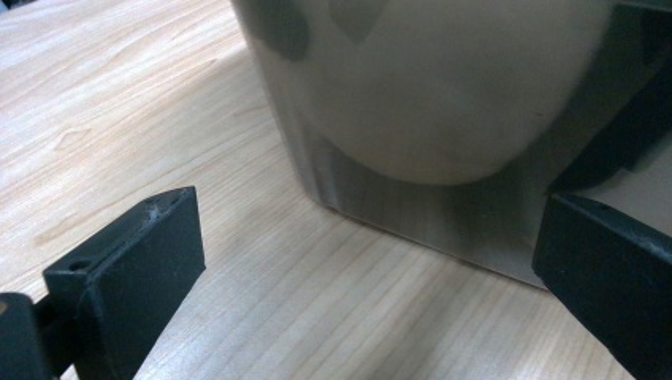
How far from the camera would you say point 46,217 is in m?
0.172

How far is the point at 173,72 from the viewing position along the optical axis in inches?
9.30

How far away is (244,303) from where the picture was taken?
14.5cm

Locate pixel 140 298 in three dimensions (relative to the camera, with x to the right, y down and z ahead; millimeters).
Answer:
(-38, 21, 66)

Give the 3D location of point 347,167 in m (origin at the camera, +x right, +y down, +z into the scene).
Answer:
(0.005, -0.009, 0.140)

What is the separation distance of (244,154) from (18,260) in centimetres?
11.5

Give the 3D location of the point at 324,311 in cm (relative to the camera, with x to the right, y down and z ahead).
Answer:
(-0.5, 5.0, 14.2)

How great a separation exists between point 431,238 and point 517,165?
62 mm

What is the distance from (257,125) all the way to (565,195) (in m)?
0.164

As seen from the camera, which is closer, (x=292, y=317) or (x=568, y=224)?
(x=568, y=224)

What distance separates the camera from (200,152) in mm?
194

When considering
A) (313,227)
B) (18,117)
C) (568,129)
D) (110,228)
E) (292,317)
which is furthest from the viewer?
(18,117)

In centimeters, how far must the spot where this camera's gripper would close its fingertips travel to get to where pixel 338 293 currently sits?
5.0

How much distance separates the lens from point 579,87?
81 millimetres

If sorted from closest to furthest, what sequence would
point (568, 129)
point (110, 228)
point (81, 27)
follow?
point (110, 228)
point (568, 129)
point (81, 27)

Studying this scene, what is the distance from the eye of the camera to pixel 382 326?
0.138m

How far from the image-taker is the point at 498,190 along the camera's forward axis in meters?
0.102

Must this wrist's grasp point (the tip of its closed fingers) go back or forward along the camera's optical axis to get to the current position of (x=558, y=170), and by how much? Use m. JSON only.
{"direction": "back", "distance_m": 0.029}

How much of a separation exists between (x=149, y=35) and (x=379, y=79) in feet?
0.787

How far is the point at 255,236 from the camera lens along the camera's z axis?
16.3cm

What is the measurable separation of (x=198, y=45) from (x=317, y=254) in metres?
0.193

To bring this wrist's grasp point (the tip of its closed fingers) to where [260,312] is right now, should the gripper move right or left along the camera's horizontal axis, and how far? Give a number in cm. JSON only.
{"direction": "left", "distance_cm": 4.1}

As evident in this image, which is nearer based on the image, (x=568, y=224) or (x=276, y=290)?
(x=568, y=224)

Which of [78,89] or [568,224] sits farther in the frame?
[78,89]

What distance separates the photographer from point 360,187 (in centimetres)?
14.5

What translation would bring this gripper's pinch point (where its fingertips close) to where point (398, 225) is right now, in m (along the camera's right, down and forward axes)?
(0.018, 0.008, 0.040)
